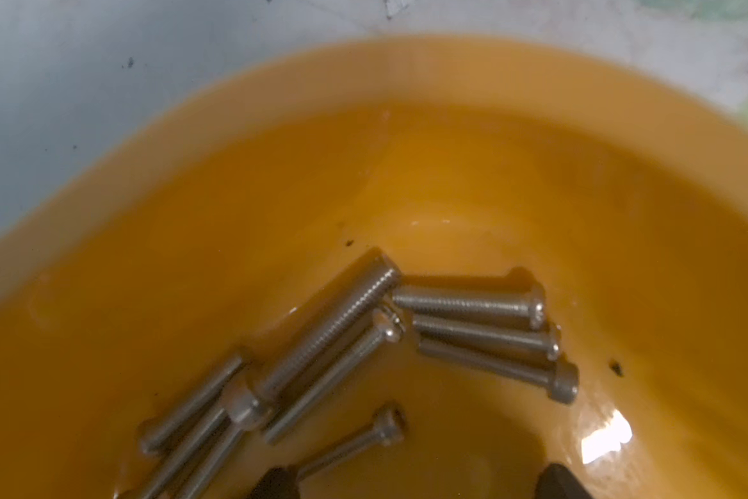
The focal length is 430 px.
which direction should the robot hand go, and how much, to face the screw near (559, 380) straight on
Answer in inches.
Shift 1.2 inches to the right and 0.7 inches up.
